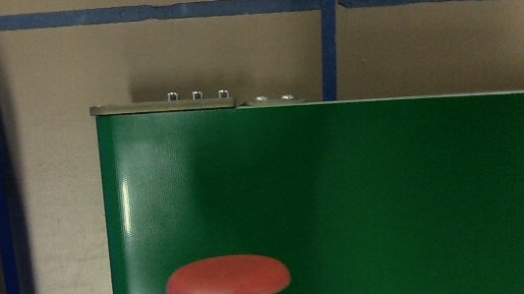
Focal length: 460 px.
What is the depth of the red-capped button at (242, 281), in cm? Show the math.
True size ≈ 4.3 cm
Endpoints: (168, 281), (289, 281)
Size in the image = 289 − 168 = 121 px
Depth = focal length × true size ÷ size in the image = 460 × 4.3 ÷ 121 = 16.3 cm
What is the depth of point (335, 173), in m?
0.260
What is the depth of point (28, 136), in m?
0.322
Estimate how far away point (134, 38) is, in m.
0.312
